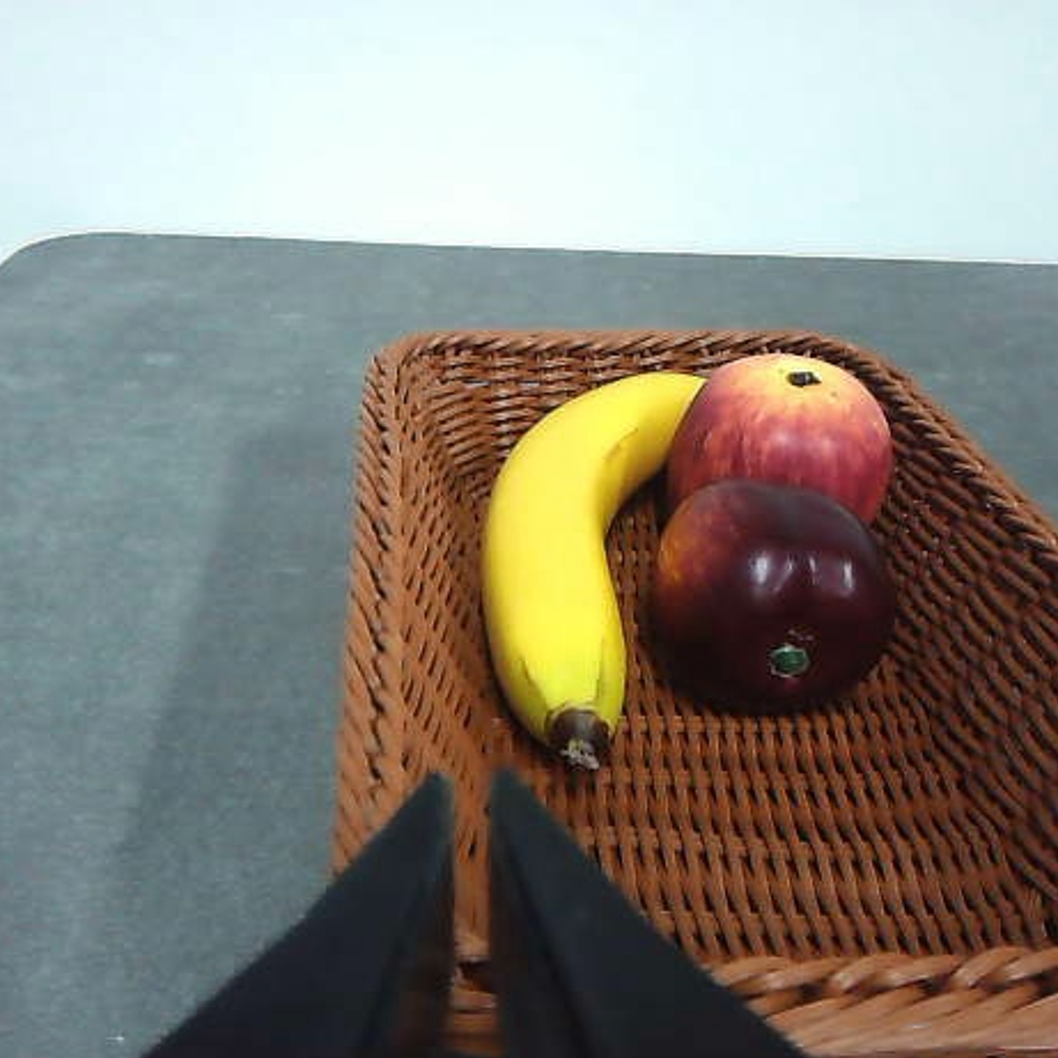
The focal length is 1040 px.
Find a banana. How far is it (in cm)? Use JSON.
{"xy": [554, 625], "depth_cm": 27.1}
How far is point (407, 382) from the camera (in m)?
0.368
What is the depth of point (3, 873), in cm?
25.3
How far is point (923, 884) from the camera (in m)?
0.249
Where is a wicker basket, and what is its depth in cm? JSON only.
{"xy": [930, 866], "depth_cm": 25.4}
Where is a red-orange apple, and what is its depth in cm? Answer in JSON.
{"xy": [772, 418], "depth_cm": 31.9}
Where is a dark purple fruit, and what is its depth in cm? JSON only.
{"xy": [772, 590], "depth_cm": 27.0}
